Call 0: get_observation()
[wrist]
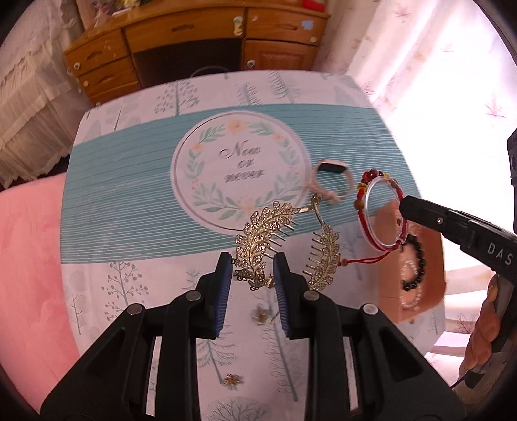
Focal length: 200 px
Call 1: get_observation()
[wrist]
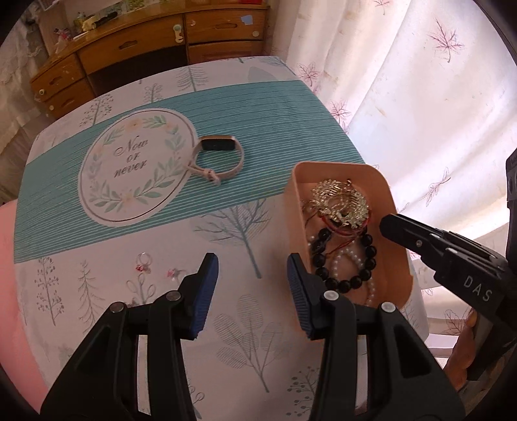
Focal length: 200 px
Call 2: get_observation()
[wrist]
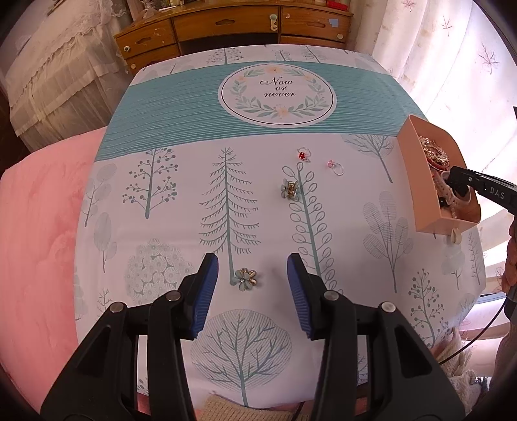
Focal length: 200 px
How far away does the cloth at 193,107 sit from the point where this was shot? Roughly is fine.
29 cm.
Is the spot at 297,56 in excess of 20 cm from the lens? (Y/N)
Y.
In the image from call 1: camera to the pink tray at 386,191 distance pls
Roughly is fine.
Its depth is about 21 cm.
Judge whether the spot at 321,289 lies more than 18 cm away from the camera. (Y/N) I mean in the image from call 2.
N.
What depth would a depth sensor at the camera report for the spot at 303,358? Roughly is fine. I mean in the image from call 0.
It's roughly 19 cm from the lens.
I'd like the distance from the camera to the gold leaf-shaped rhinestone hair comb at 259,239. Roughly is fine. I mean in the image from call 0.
That's 12 cm.
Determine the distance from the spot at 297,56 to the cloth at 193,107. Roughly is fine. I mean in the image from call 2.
Somewhere around 28 cm.
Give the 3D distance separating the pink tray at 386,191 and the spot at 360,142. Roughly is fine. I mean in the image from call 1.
21 cm
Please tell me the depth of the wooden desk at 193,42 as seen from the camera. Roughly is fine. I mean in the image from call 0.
Somewhere near 60 cm.
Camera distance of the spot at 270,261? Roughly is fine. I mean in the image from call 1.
21 cm, roughly.
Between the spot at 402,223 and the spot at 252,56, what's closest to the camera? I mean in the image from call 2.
Closer: the spot at 402,223
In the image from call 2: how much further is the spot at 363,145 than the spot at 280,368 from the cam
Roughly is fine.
Just about 10 cm.
